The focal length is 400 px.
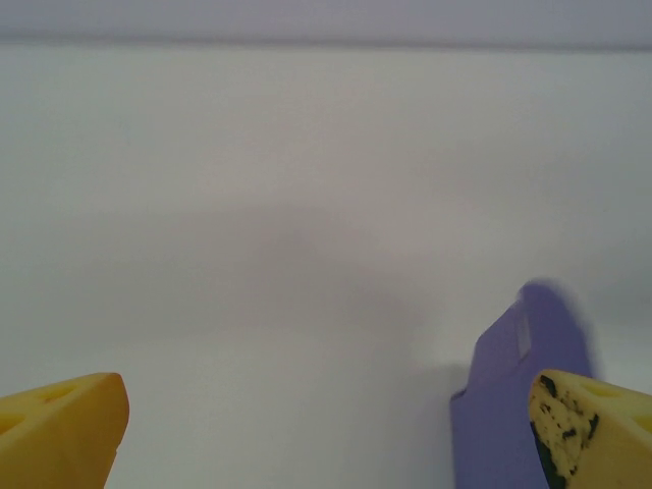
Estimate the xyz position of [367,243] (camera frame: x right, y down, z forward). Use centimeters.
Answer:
(4.1, -0.1, 36.9)

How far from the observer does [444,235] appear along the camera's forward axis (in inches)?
15.05

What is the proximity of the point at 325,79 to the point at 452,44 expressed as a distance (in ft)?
0.653

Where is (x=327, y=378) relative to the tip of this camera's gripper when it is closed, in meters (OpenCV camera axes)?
(0.002, 0.068, 0.213)

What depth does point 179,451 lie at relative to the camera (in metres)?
0.273

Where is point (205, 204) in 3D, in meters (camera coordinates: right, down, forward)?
(-0.110, -0.038, 0.373)

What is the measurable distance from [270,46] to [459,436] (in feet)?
1.546

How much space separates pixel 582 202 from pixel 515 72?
0.682 ft

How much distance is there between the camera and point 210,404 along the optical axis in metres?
0.289

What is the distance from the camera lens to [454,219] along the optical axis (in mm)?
393

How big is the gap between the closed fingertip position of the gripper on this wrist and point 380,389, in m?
0.230

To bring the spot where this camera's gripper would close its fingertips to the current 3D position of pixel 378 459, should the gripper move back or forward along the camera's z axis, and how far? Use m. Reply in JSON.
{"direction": "forward", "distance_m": 0.189}

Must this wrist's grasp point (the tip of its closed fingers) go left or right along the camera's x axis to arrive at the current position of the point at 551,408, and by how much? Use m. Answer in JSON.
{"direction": "right", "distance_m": 0.049}

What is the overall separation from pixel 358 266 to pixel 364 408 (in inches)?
4.66

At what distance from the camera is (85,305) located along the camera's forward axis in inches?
12.44

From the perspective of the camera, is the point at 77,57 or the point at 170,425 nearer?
the point at 170,425

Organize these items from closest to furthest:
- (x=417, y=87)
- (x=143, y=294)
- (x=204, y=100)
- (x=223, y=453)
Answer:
(x=223, y=453)
(x=143, y=294)
(x=204, y=100)
(x=417, y=87)

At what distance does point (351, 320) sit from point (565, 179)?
0.295m

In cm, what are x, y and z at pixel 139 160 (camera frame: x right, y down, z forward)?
(-18.1, -8.3, 39.2)

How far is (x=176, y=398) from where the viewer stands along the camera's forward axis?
0.948 ft

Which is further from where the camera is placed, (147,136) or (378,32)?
(378,32)

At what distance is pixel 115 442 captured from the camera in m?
0.093

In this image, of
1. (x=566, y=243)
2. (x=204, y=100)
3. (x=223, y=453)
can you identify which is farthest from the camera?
(x=204, y=100)

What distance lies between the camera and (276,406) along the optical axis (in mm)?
293

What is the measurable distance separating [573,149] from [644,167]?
0.084 m

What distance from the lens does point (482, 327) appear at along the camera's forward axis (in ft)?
1.113

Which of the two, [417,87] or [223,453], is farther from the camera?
[417,87]
